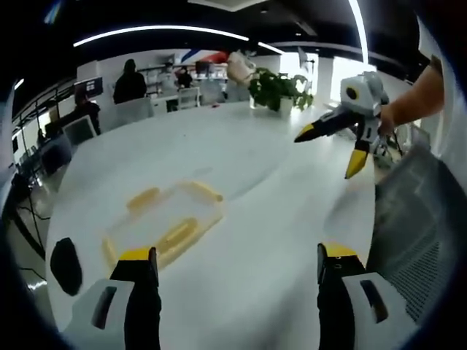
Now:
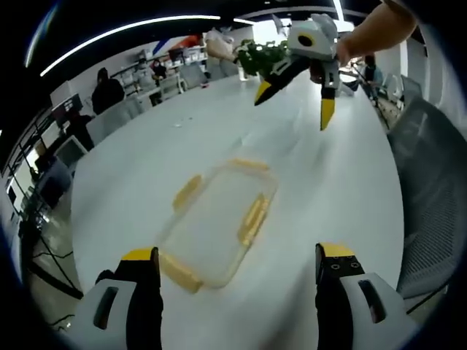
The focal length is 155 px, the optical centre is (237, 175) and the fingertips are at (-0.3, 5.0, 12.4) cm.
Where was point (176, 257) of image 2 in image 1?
[116, 249]
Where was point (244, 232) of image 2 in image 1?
[165, 246]
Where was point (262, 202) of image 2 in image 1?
[192, 225]
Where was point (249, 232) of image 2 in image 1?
[171, 248]
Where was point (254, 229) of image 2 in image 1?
[177, 246]
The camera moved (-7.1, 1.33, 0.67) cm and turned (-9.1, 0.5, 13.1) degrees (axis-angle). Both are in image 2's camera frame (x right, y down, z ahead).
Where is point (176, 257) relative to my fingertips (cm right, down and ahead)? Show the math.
In image 1: (116, 249)
Lens distortion: too large to triangulate
Estimated depth ≈ 16.1 cm
Right of the camera ≈ -7.5 cm
Down from the camera ≈ 10.0 cm
Offset = (right, down, depth) - fingertips = (-7.5, 10.0, 16.1) - (-0.3, 5.0, 12.4) = (-7.2, 5.0, 3.7) cm
Would closing now pinch that exact spot? no
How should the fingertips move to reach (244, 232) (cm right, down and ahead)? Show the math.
In image 1: (165, 246)
Lens distortion: too large to triangulate
Estimated depth ≈ 14.7 cm
Right of the camera ≈ 0.7 cm
Down from the camera ≈ 5.6 cm
Offset = (right, down, depth) - fingertips = (0.7, 5.6, 14.7) - (-0.3, 5.0, 12.4) = (1.0, 0.6, 2.3) cm
Would closing now pinch that exact spot? no
